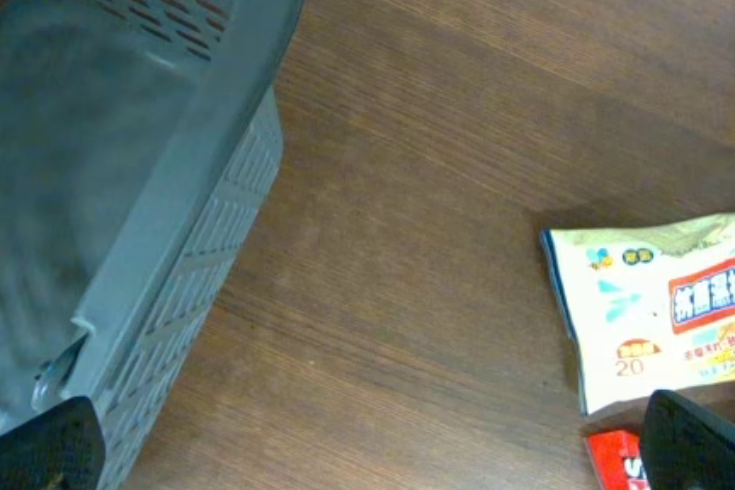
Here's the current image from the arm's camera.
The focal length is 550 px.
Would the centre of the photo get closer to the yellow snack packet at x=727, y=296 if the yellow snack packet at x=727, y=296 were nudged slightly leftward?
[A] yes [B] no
A

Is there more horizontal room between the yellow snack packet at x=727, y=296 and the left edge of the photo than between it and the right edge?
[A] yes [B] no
A

